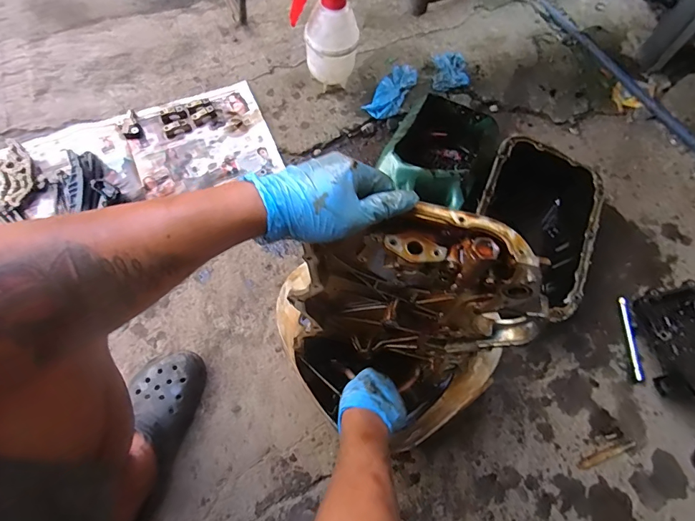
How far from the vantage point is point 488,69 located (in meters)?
1.006

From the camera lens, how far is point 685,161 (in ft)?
3.042

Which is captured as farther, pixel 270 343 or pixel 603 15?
pixel 603 15

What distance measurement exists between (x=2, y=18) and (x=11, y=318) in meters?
1.177

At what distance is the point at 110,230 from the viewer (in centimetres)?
25.9

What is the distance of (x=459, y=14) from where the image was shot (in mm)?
1068

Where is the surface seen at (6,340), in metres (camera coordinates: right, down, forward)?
(-0.185, 0.043, 0.219)

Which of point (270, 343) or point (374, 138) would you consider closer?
point (270, 343)

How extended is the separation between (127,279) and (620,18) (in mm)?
1342

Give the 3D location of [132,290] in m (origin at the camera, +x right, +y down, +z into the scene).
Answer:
(-0.140, 0.019, 0.264)

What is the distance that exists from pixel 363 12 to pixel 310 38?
0.998 ft

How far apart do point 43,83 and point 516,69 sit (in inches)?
43.35

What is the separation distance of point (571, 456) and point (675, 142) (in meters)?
0.760

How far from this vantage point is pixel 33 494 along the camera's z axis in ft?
0.915

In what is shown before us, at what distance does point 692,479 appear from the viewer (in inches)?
26.24

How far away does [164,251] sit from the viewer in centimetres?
27.3

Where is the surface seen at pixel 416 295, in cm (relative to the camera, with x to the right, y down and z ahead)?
(8.5, 4.2, 49.5)

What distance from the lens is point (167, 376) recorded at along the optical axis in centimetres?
64.1

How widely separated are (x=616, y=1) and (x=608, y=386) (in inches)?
40.71

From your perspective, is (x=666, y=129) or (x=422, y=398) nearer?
(x=422, y=398)

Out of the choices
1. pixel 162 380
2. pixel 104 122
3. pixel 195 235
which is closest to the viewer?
pixel 195 235

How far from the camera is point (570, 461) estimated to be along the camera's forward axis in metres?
0.675

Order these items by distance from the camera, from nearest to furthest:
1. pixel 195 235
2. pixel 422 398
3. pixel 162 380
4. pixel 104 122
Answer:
pixel 195 235
pixel 162 380
pixel 422 398
pixel 104 122
